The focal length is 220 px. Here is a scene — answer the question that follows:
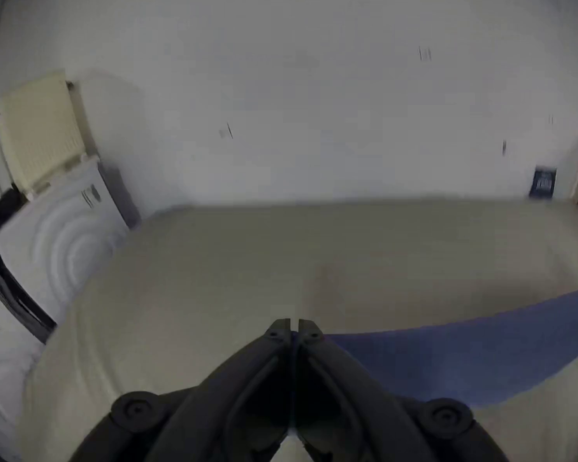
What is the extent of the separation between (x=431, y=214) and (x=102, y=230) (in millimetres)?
1215

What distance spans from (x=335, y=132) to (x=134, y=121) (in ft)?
2.571

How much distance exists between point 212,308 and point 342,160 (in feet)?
1.802

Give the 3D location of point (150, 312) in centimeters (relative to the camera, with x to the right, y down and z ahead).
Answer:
(-30.9, 18.0, 41.0)

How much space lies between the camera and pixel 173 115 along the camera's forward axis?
2.142ft

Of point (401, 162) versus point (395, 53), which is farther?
point (401, 162)

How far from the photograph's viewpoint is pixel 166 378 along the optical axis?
286 mm

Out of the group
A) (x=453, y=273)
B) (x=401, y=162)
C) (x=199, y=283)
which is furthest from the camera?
(x=401, y=162)

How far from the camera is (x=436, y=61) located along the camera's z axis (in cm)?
40.8

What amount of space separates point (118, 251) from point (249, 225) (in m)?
0.498

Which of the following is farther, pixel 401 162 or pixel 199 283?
pixel 401 162

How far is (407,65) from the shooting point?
0.444m

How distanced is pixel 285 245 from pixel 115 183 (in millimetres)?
986

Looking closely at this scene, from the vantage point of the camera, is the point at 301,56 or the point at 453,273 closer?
the point at 453,273

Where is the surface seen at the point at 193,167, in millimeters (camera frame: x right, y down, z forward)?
(-363, -240, 765)

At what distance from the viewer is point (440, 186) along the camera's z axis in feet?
2.040

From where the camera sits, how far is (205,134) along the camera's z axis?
68.1 centimetres

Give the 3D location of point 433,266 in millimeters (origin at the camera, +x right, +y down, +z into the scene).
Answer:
(304, 76, 399)

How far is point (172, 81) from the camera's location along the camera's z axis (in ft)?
1.893

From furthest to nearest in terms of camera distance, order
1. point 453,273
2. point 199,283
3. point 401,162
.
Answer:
point 401,162 → point 199,283 → point 453,273

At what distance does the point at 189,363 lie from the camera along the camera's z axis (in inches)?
12.24

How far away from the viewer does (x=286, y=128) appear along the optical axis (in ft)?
2.065

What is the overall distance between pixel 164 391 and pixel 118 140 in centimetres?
98.5
